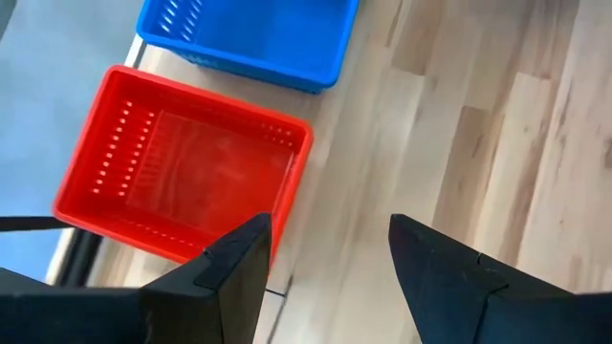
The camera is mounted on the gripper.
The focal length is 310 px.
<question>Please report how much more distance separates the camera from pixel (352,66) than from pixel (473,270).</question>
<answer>26.0cm.</answer>
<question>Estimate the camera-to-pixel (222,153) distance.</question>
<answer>28.9cm.</answer>
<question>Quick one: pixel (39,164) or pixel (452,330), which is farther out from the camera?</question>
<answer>Pixel (39,164).</answer>
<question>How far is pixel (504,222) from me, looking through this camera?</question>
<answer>30.2cm.</answer>
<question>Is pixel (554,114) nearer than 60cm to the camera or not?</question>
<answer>Yes.</answer>
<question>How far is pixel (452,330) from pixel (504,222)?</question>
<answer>28.2cm.</answer>
